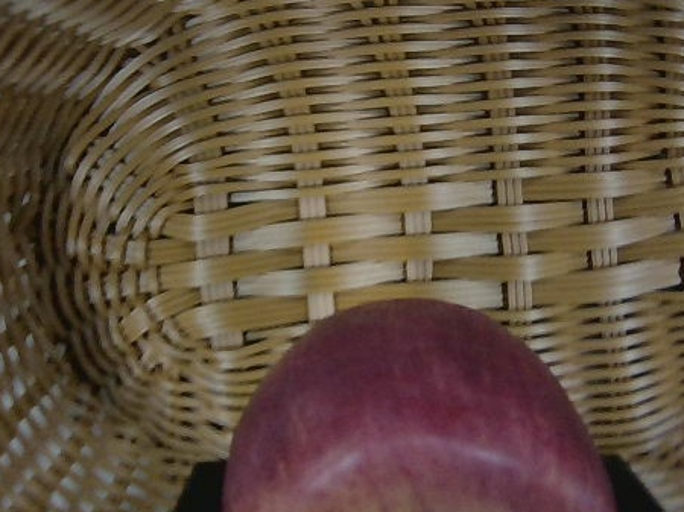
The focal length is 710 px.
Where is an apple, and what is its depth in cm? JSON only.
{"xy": [412, 458], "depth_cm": 10.6}
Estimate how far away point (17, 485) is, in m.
0.204
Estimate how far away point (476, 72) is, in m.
0.222
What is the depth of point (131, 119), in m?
0.219
